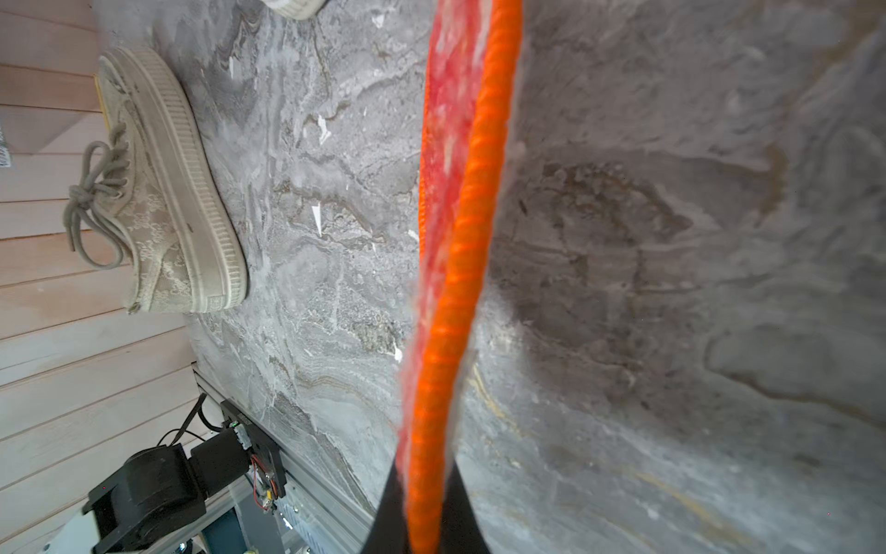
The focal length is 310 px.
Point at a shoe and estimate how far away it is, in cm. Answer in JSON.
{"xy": [146, 199], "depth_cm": 26.6}
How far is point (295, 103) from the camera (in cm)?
18.5
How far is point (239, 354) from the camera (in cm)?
38.9
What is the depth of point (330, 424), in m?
0.260
